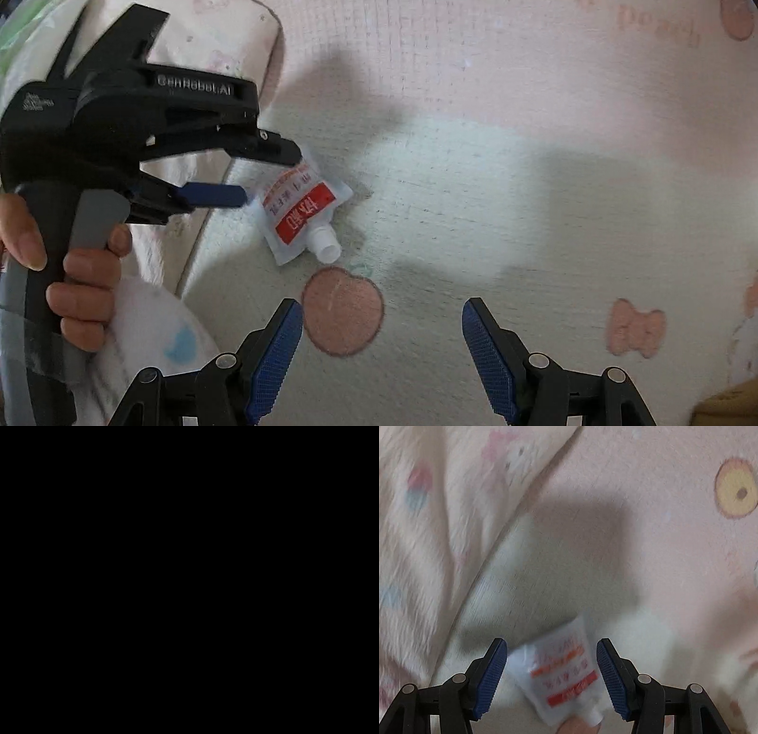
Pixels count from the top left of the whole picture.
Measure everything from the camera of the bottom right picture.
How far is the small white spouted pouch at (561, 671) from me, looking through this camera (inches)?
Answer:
I'd estimate 6 in.
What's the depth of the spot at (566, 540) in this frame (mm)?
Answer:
It's about 156 mm away.
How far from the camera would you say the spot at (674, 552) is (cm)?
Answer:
21 cm, roughly.
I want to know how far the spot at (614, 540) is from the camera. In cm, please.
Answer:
The depth is 17 cm.
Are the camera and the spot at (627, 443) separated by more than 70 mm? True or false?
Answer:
true
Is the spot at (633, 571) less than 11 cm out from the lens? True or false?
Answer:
false
